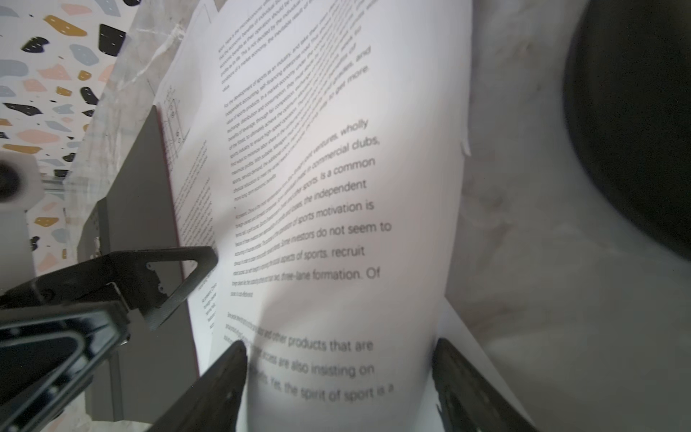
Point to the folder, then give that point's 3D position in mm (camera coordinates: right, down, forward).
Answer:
(142, 187), at (-240, -30, 294)

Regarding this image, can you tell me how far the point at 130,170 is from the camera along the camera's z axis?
32.1 centimetres

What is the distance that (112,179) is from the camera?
1.243 feet

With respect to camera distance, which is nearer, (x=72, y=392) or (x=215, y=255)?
(x=72, y=392)

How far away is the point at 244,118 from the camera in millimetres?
173

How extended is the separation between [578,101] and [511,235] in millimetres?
42

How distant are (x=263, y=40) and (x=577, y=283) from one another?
0.199m

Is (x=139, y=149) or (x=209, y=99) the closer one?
(x=209, y=99)

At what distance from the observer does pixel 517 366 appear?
8.3cm

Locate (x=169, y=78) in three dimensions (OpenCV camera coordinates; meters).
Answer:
(-0.180, -0.134, 0.256)

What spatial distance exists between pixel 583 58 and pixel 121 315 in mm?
189

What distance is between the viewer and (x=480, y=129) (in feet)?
0.297

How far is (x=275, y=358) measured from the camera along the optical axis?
3.36 inches

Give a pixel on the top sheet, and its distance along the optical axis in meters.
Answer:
(337, 224), 0.089 meters

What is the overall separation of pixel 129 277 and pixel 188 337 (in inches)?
2.78

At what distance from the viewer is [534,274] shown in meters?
0.081

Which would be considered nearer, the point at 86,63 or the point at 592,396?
the point at 592,396

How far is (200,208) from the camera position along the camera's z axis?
21.2 cm

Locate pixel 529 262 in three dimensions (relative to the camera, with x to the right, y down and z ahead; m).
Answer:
(0.064, 0.016, 0.082)
